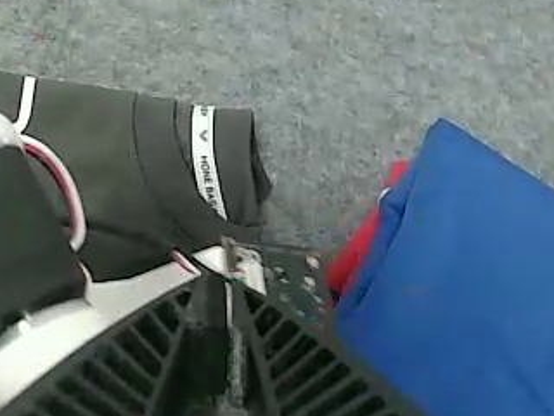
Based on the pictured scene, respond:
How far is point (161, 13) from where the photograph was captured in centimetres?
41.4

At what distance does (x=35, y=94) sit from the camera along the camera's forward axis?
37.1 cm

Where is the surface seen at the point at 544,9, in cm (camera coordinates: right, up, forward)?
(17.6, 13.0, 50.8)

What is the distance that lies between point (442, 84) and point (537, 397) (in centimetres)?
19.3

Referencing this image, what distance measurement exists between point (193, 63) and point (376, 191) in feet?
0.386

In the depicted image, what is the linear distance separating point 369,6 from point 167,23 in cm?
12.7

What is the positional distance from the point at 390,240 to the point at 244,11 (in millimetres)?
163

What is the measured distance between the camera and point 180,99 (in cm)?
39.5

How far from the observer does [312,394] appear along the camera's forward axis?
0.105 m

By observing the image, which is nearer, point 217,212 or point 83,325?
point 83,325

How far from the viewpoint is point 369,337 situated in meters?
0.325

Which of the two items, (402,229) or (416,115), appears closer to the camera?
(402,229)

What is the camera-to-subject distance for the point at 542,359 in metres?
0.345

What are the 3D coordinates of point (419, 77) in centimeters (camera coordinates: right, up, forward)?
(8.3, 7.6, 45.1)

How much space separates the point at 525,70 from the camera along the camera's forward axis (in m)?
0.479

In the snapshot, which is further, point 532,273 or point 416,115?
point 416,115

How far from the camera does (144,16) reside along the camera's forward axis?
16.12 inches

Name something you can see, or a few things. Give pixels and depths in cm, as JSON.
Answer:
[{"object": "folded blue shirt", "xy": [489, 311], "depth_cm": 34.7}, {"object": "red cloth", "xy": [359, 250], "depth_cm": 37.3}]
